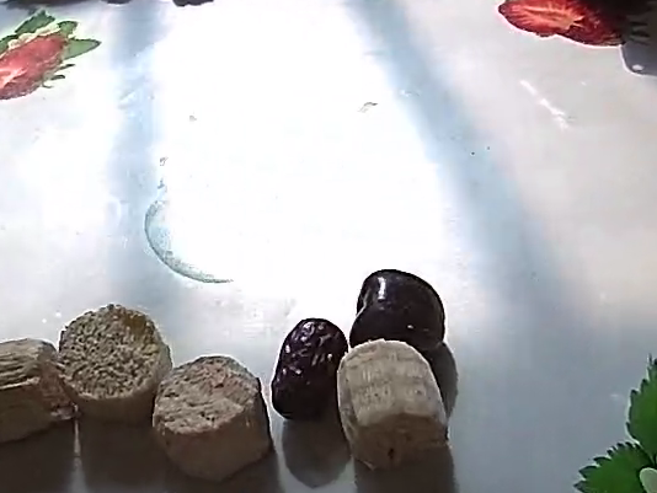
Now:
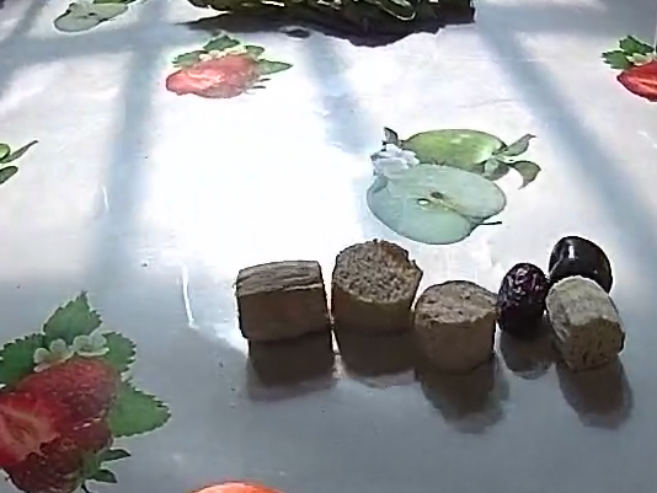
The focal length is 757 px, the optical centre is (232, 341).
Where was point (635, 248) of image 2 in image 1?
[497, 265]
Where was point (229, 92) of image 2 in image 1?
[26, 88]
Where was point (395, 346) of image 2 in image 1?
[147, 442]
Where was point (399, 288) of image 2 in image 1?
[135, 374]
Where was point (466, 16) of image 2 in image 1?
out of view
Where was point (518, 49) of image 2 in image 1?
out of view
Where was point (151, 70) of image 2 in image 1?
out of view
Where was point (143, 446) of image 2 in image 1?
out of view
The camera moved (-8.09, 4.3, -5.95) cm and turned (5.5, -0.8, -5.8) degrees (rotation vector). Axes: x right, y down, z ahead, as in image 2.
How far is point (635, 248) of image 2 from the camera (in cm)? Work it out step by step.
In image 1: (497, 265)
Lens distortion: too large to triangulate
Estimated depth ≈ 27.2 cm
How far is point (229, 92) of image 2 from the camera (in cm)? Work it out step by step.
In image 1: (26, 88)
Lens distortion: too large to triangulate
Estimated depth ≈ 40.8 cm
